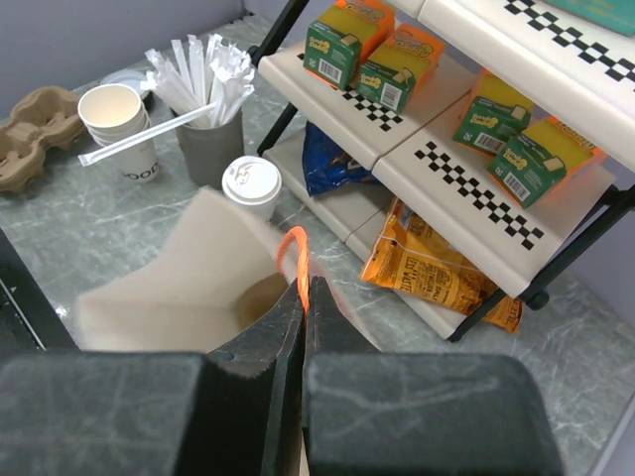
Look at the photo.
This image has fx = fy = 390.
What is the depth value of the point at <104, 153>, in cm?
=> The camera is 52.1 cm from the point at <104, 153>.
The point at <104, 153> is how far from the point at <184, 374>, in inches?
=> They're about 22.8 in apart.
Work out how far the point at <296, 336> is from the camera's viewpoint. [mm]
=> Around 89 mm.
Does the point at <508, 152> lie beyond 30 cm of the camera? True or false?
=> true
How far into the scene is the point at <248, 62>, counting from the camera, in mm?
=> 562 mm or so.
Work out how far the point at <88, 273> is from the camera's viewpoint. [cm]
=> Its depth is about 61.2 cm.
